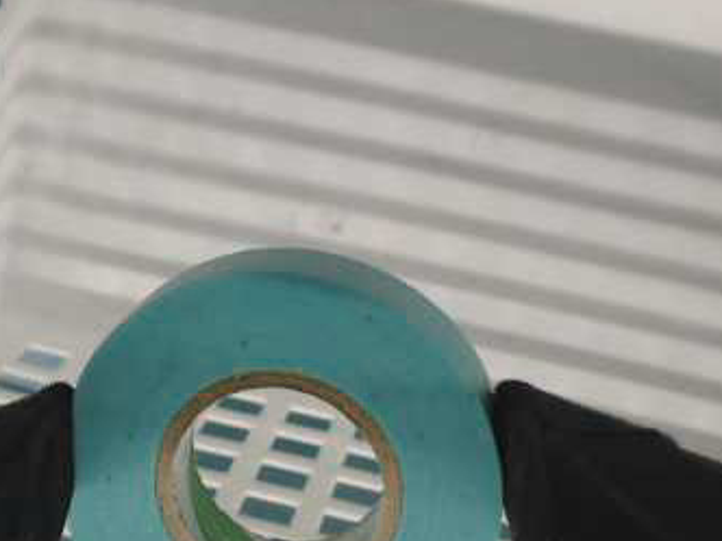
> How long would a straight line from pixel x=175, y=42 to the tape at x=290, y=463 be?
10.0 centimeters
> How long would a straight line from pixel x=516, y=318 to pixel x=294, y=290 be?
17.5 centimeters
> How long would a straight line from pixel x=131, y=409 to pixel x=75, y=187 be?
17.9 centimeters
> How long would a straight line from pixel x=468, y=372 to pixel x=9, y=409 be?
5.0 centimeters
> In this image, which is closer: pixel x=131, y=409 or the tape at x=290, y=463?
pixel x=131, y=409
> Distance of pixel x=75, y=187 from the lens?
32.9 centimeters
